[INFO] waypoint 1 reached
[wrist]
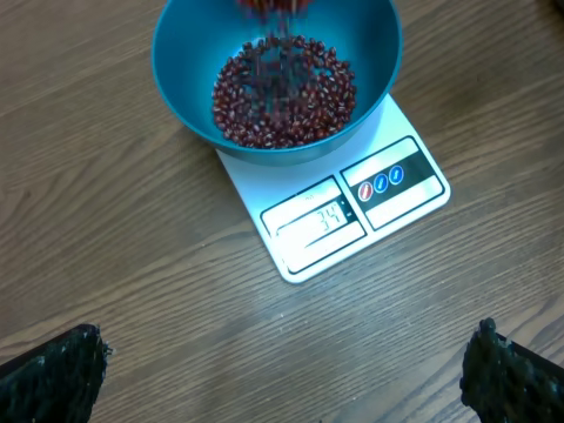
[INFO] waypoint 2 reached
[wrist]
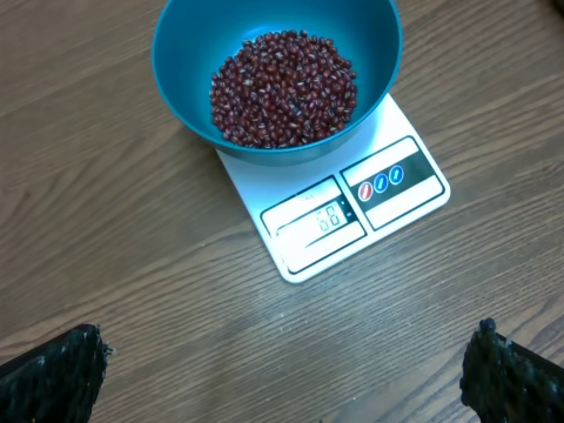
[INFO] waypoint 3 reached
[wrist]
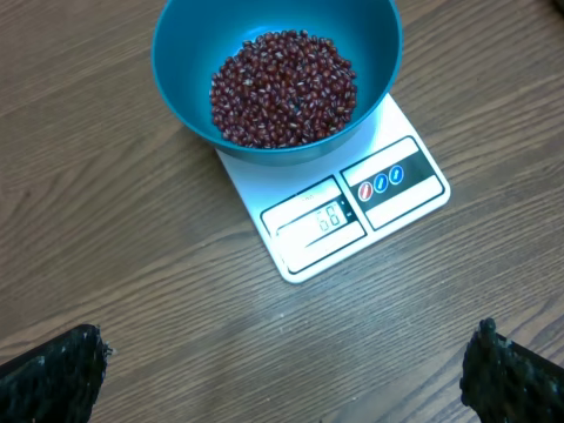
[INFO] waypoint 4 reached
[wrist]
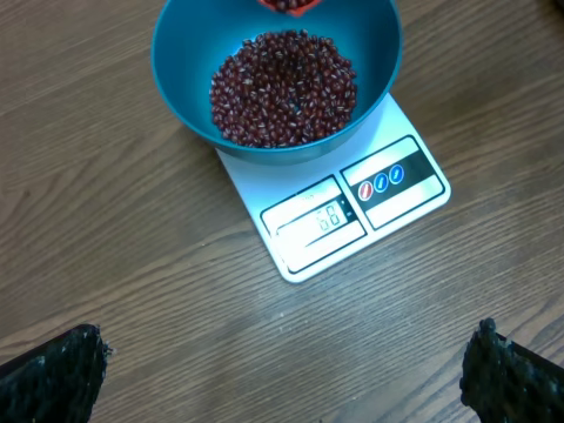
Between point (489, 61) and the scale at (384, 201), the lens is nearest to the scale at (384, 201).
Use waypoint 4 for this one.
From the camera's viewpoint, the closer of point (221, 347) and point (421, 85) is point (221, 347).
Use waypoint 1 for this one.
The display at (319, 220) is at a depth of 301 millimeters.
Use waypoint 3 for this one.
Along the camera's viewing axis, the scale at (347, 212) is 301 millimeters out.
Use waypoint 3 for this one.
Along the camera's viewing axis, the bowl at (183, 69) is 287 millimeters out.
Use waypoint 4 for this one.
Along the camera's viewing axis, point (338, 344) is 289 millimeters out.
